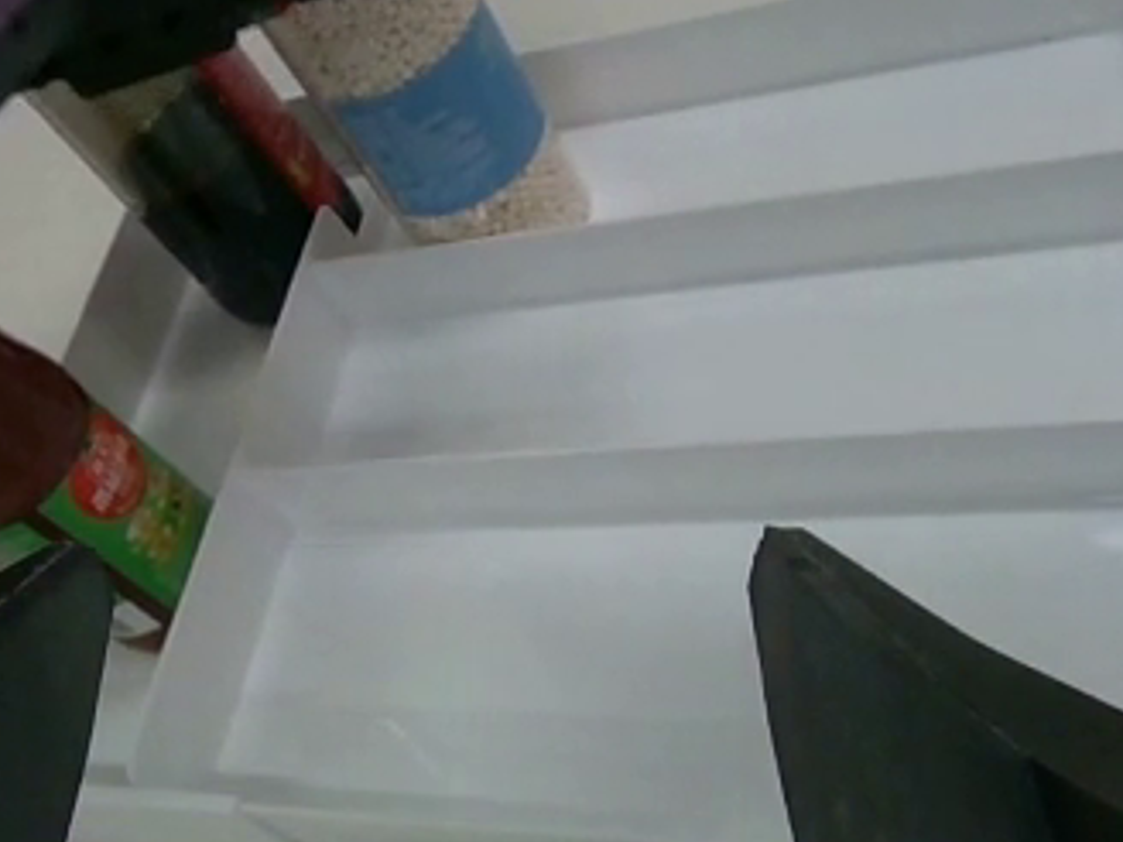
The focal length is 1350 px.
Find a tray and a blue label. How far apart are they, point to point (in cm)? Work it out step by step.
Tray: pixel (912, 330), depth ≈ 36.8 cm
Blue label: pixel (446, 138), depth ≈ 39.2 cm
Gap across the image ≈ 14.0 cm
Depth gap = 39.2 - 36.8 = 2.4 cm
Straight-line distance = sqrt(gap across the image^2 + depth gap^2) = sqrt(14.0^2 + 2.4^2) = 14.2 cm
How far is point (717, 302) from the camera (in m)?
0.40
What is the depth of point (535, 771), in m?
0.34
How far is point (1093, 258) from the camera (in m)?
0.35
